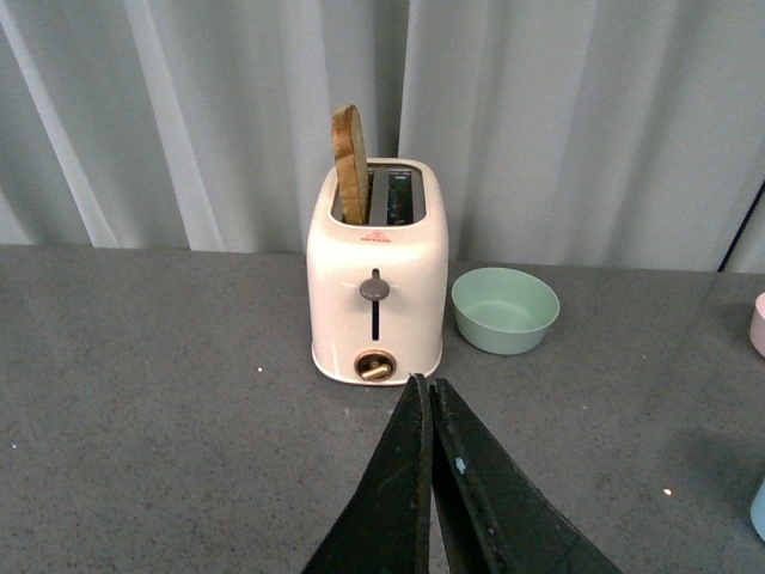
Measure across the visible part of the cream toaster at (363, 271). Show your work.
True size ≈ 12.1 cm
Endpoints: (307, 271), (446, 271)
Apparent size = 446 - 307 = 139 px
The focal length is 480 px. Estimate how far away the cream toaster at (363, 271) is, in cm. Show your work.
Depth = focal length · true size / apparent size = 480 · 12.1 / 139 = 41.8 cm
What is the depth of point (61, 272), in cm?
66.6
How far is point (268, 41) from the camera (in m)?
0.55
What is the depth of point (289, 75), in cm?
54.6
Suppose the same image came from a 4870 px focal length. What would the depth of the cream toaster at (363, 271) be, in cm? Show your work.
Depth = focal length · true size / apparent size = 4870 · 12.1 / 139 = 423.9 cm
